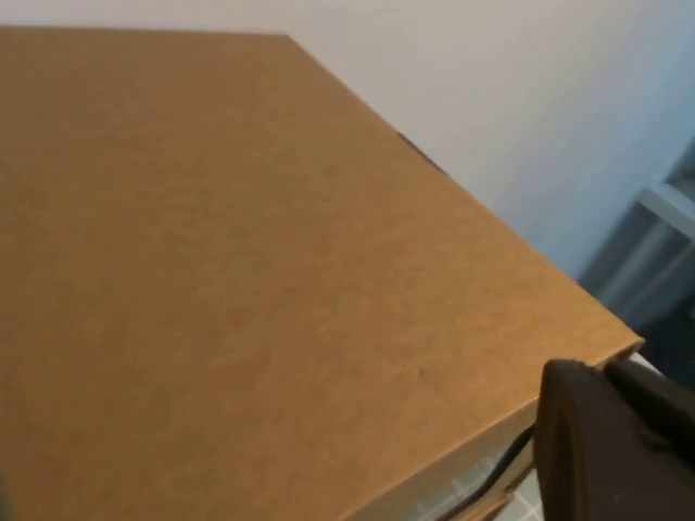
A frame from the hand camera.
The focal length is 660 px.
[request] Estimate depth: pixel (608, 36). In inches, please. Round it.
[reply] 32 inches
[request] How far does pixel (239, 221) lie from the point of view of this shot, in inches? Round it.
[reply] 12 inches
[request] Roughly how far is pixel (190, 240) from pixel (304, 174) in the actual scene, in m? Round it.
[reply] 0.09 meters
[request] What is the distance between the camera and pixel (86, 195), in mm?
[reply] 288 millimeters
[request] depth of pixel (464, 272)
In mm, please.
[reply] 318 millimeters
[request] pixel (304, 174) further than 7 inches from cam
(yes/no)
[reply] yes
